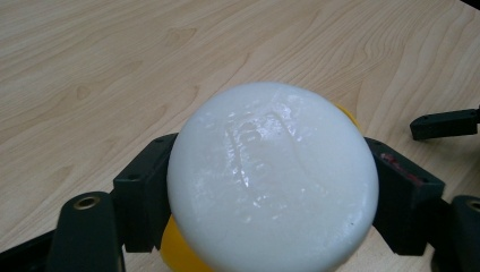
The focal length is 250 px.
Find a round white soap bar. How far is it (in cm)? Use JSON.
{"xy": [274, 183], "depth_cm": 6.8}
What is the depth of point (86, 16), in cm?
25.5
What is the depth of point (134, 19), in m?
0.258
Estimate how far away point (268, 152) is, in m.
0.072
